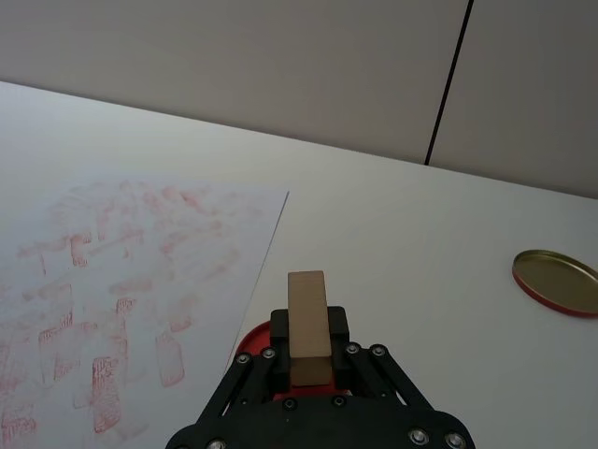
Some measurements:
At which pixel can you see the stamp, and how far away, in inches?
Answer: (308, 322), 6 inches
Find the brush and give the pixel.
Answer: no brush in view
